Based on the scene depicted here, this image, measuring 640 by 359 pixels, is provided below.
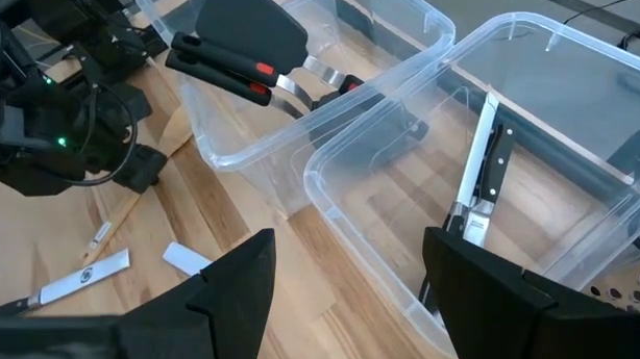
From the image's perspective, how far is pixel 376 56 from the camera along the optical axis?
0.507m

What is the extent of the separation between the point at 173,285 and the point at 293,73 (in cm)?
30.5

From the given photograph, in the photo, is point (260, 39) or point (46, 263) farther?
point (46, 263)

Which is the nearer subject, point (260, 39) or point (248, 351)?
point (248, 351)

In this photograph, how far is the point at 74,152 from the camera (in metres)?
0.326

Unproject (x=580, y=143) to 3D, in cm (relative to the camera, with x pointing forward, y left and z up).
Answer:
(36.5, -28.6, 4.0)

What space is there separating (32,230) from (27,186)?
27.7cm

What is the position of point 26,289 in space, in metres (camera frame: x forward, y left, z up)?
(0.469, 0.412, -0.155)

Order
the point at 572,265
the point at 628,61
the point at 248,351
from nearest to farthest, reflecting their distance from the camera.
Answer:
the point at 248,351
the point at 572,265
the point at 628,61

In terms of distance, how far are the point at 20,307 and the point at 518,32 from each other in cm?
66.7

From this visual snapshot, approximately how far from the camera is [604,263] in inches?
7.63

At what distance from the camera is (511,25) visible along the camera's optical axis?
29.9 cm

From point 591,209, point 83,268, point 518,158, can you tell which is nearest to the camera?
point 591,209

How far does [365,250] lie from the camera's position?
232 millimetres

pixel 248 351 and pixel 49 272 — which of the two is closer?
pixel 248 351

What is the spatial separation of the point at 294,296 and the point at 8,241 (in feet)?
1.575

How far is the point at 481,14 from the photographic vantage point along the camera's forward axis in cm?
170.2

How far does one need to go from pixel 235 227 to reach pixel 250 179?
13.6 centimetres

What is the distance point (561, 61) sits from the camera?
0.294 metres

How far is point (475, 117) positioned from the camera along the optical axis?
0.429 m

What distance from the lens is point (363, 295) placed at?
36.1 centimetres

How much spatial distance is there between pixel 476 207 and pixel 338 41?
1.155 feet

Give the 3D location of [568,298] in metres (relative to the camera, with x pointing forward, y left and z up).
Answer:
(0.061, -0.046, -0.022)
